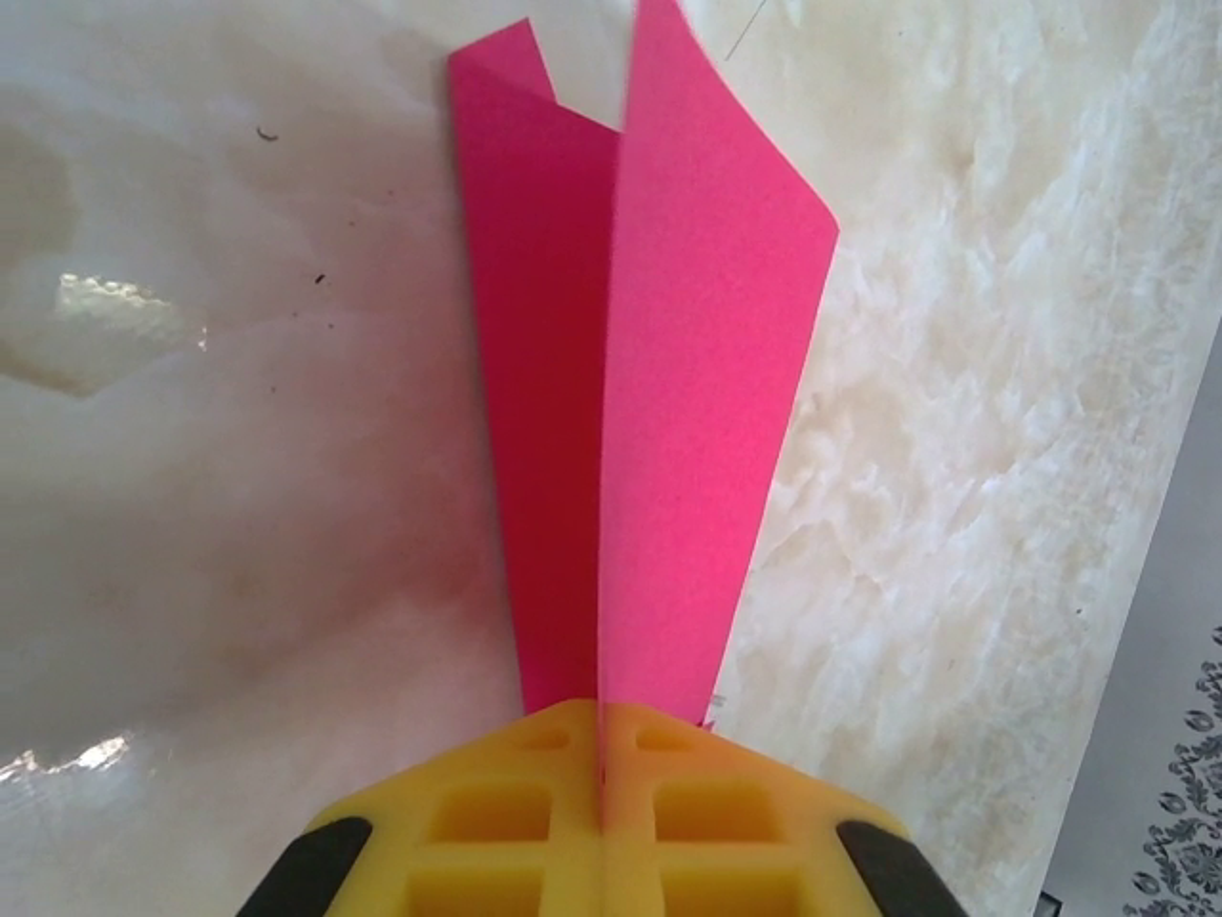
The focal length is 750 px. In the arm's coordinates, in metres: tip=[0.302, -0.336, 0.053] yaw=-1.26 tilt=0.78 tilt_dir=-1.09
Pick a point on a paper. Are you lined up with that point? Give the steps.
Paper: pixel (652, 258)
Going straight down, the gripper lands at: (438, 623)
Offset right in the image ≈ 0.043 m
Offset up in the image ≈ 0.055 m
Image right, in the arm's axes = (cos(yaw), sin(yaw)) = (cos(-1.26), sin(-1.26)) = (0.306, -0.952)
Image up, in the arm's axes = (-sin(yaw), cos(yaw)) = (0.952, 0.306)
Move = offset right * image right + offset up * image up = 0.043 * (0.306, -0.952) + 0.055 * (0.952, 0.306) = (0.066, -0.024) m
Target = tip + move = (0.302, -0.336) + (0.066, -0.024) = (0.368, -0.360) m
Distance to move = sqrt(0.066^2 + (-0.024)^2) = 0.070 m
Lined up (within 0.02 m)? 0.070 >= 0.02, so no
